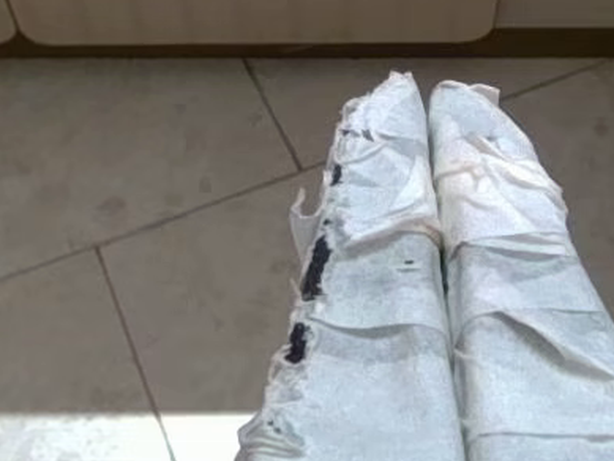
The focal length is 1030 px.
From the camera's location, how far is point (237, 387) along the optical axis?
2.637 ft

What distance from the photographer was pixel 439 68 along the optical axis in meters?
0.960

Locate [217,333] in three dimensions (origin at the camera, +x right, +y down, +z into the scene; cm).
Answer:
(-7.0, 8.2, 83.1)

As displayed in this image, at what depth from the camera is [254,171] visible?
91.5cm

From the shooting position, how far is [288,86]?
966mm

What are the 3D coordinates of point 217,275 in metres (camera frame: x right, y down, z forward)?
(-0.073, 0.037, 0.860)

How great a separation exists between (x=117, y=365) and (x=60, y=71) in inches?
12.39

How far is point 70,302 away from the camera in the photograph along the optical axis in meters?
0.849

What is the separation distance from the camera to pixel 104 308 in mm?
847

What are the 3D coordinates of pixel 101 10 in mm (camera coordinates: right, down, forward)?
(-176, -190, 891)

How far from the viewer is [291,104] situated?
954 millimetres

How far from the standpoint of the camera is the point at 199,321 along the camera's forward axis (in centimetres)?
83.7

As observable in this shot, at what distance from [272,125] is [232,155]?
0.157 ft

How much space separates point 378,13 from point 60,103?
1.003ft

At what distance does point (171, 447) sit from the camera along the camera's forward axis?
2.566 ft
